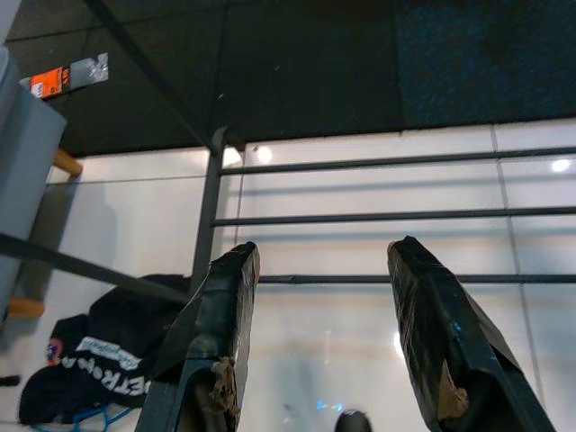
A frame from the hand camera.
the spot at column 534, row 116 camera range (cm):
67.7
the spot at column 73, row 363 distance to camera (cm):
66.7
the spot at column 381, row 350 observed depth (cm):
60.7
